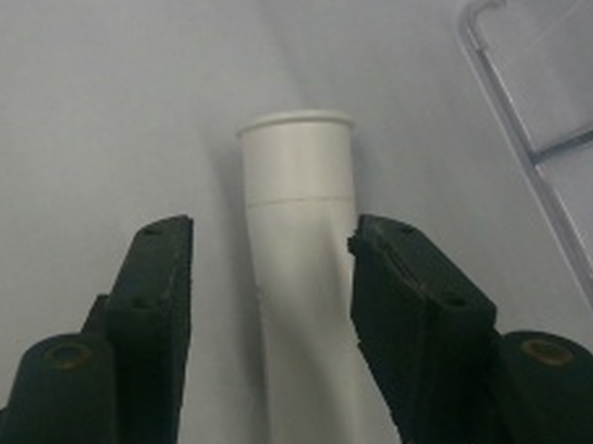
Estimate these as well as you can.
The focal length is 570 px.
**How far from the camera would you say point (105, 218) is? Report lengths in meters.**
Approx. 0.14 m

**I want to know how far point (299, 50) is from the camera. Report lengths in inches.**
Approx. 6 in

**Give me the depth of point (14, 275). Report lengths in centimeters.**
Approx. 13 cm

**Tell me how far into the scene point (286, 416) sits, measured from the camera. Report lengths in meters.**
Approx. 0.12 m

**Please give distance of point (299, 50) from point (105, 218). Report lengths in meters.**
Approx. 0.06 m

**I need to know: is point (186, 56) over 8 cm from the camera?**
Yes

